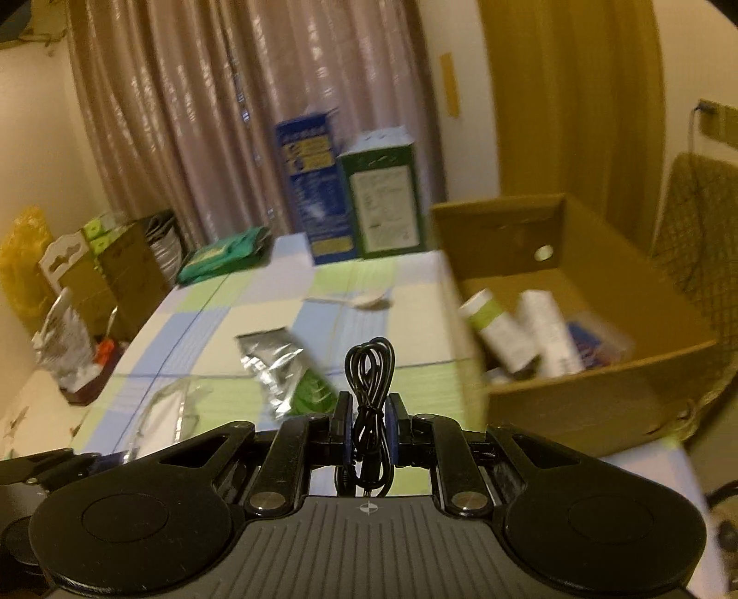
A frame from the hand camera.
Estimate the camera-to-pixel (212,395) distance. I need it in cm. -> Roughly 42.8cm.
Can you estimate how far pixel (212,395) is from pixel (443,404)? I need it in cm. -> Roughly 29.9cm.
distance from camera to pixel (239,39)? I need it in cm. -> Roughly 106.3cm.
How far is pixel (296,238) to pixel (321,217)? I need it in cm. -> Roughly 21.0cm.
